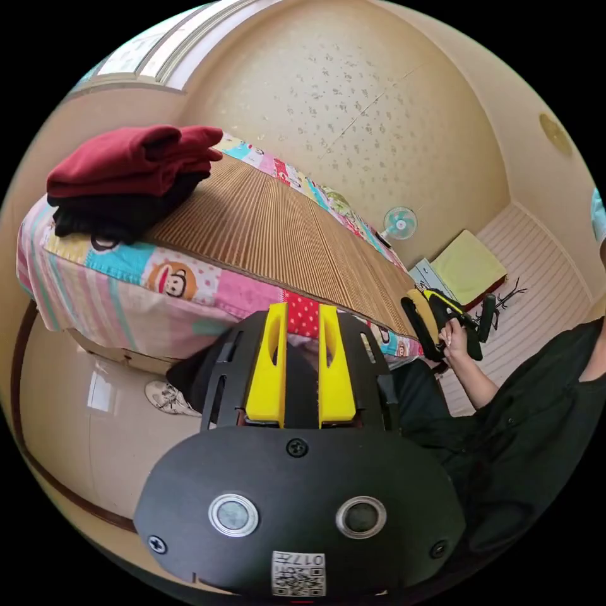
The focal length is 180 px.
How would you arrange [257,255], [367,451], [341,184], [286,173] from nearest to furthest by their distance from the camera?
[367,451], [257,255], [286,173], [341,184]

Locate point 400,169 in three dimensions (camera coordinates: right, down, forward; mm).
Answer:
(1149, -1692, 1584)

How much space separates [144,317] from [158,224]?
201 millimetres

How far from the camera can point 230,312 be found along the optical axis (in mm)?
327

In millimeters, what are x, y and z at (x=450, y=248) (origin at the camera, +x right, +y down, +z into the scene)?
(2439, -1026, 2324)

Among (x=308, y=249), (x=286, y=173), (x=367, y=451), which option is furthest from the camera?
(x=286, y=173)

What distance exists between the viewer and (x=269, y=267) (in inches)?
17.12

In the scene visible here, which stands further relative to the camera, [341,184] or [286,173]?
[341,184]

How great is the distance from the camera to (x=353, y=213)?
194.6 cm

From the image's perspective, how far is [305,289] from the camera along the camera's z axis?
0.479 meters

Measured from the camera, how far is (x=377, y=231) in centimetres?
214.4

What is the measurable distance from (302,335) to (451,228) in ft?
10.811

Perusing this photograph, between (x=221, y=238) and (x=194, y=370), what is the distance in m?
0.385

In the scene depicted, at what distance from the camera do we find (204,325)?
0.341 m

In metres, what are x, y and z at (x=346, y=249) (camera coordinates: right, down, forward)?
(0.224, -0.324, 0.928)

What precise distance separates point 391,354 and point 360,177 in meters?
2.032

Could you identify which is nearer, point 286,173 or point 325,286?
point 325,286

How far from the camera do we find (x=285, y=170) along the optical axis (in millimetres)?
1336

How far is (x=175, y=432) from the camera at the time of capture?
1.871 ft

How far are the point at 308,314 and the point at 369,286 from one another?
50.0 centimetres

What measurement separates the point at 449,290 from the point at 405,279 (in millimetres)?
1428

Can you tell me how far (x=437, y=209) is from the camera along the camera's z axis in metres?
1.963
